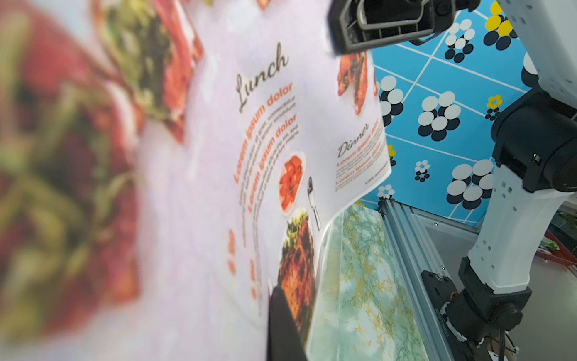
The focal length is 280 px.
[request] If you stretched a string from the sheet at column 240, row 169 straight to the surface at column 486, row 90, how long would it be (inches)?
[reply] Approximately 29.8in
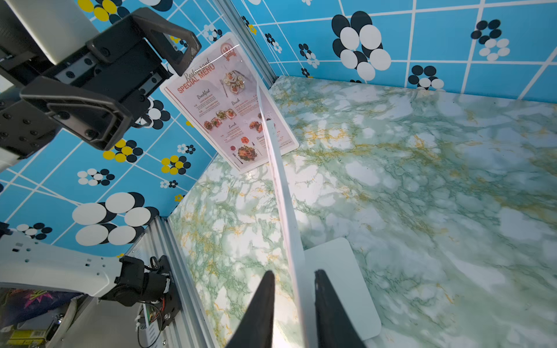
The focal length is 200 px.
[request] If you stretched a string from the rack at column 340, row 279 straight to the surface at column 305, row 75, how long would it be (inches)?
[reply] Approximately 24.7in
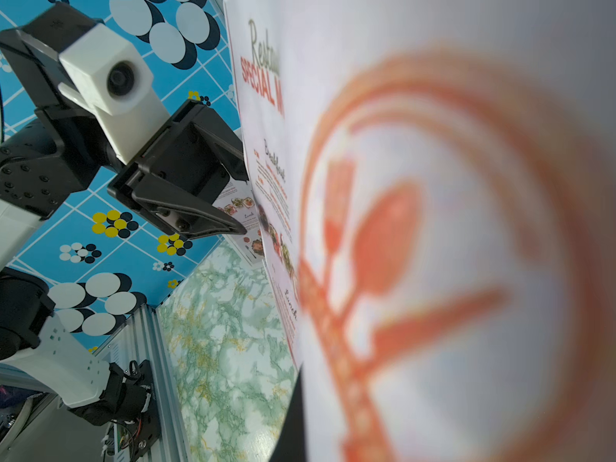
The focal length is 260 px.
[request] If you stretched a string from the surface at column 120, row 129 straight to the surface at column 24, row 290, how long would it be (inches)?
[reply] Approximately 14.4in
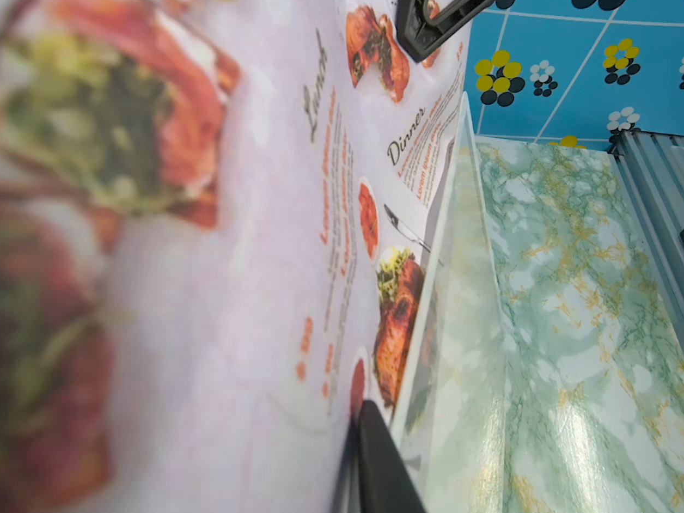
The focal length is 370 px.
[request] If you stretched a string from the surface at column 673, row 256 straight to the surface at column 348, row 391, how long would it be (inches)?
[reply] Approximately 24.1in
